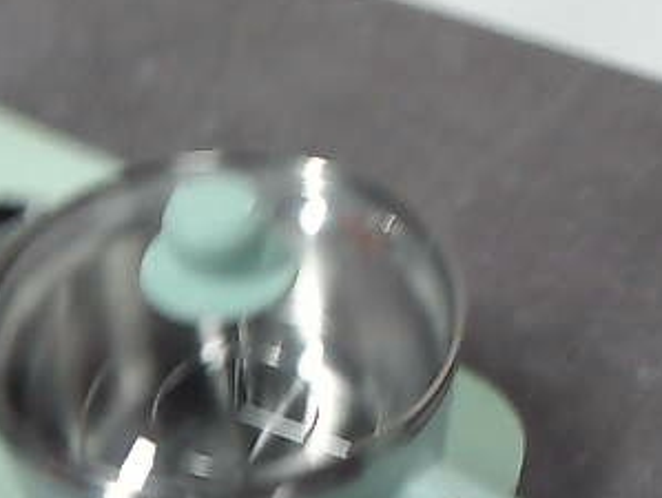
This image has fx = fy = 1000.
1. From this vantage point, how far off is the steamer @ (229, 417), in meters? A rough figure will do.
The depth is 0.36 m.
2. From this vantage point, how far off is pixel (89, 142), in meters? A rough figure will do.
The depth is 0.65 m.
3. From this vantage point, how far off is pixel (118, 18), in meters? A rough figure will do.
The depth is 0.77 m.
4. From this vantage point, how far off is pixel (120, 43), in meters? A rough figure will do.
The depth is 0.74 m.
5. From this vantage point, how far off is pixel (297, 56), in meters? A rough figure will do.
The depth is 0.73 m.
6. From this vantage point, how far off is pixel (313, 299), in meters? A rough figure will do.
The depth is 0.36 m.
